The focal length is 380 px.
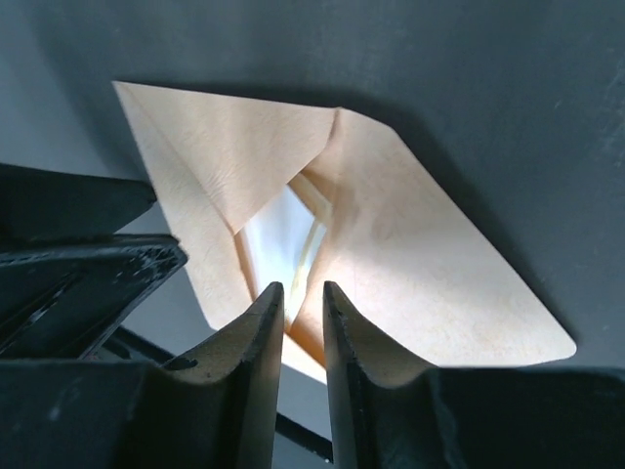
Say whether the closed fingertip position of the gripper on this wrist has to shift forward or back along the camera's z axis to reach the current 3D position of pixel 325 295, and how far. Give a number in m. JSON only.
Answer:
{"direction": "back", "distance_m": 0.022}

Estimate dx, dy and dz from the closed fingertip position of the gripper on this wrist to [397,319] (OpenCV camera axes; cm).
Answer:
(4.2, 1.6, 2.2)

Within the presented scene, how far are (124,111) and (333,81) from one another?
108 millimetres

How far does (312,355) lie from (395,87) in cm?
14.9

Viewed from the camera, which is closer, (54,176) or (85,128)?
(54,176)

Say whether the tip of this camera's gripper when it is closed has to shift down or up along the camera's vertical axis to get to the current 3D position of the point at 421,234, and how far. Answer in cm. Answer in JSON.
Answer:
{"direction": "up", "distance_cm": 2.2}

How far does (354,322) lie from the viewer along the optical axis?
0.100 meters

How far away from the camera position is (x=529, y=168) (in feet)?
0.355

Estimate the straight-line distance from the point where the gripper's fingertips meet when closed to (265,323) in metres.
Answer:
0.051

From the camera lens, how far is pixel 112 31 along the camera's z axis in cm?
15.0

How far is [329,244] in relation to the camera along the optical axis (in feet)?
0.538

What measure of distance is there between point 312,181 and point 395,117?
4.2 centimetres

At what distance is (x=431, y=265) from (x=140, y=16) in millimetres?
142

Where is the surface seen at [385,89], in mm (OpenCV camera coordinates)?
(22, -44, 114)

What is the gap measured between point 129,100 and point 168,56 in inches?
1.44

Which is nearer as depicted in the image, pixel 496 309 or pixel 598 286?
pixel 598 286

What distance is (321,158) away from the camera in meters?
0.139

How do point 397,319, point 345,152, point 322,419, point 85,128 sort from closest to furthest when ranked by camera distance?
point 345,152 → point 397,319 → point 85,128 → point 322,419

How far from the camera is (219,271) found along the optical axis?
0.215m

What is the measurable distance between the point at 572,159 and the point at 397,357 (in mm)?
73

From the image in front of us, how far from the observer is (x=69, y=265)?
129 mm

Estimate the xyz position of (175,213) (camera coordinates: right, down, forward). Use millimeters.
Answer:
(-72, -13, 201)

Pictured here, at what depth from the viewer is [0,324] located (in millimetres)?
123

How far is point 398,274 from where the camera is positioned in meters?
0.156

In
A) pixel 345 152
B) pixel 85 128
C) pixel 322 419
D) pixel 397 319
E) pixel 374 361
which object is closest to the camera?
pixel 374 361

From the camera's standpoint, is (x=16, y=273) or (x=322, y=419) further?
(x=322, y=419)

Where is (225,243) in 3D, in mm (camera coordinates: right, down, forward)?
(-45, 3, 197)
